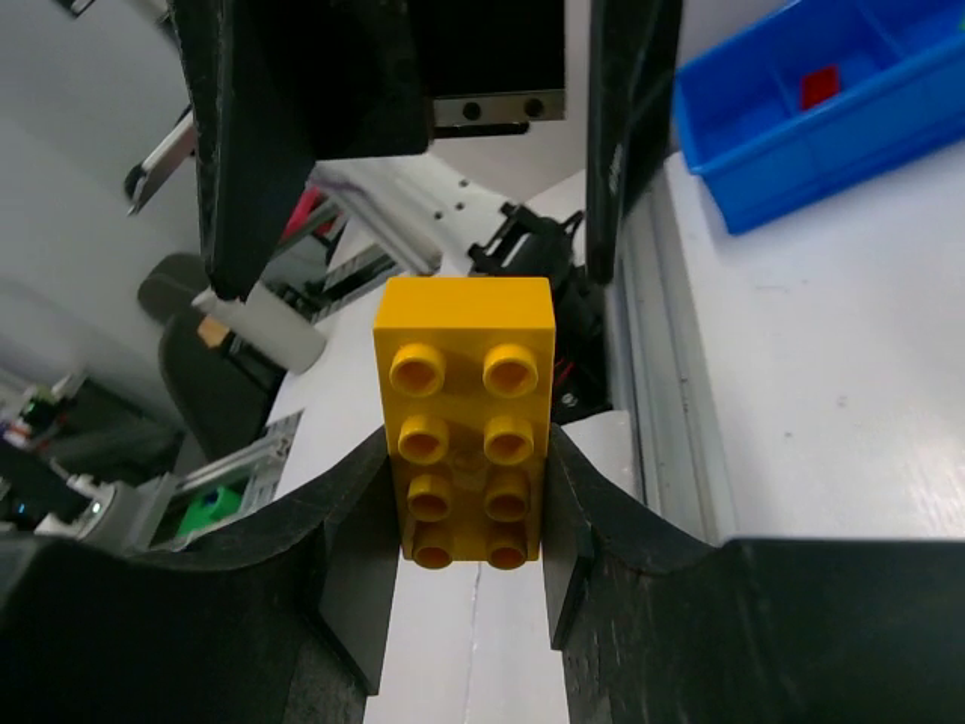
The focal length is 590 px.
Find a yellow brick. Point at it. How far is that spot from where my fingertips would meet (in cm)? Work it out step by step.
Where the fingertips would meet: at (472, 434), depth: about 14.9 cm
Yellow brick: at (463, 346), depth: about 10.3 cm
Ahead = object depth - fingertip depth = 10.3 - 14.9 = -4.6 cm
Right of the fingertips: about 0.0 cm
Down from the fingertips: about -2.1 cm
Total distance = sqrt(ahead^2 + right^2 + down^2) = sqrt((-4.6)^2 + 0.0^2 + (-2.1)^2) = 5.1 cm
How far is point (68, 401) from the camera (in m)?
2.374
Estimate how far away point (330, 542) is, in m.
0.078
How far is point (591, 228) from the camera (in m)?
0.124
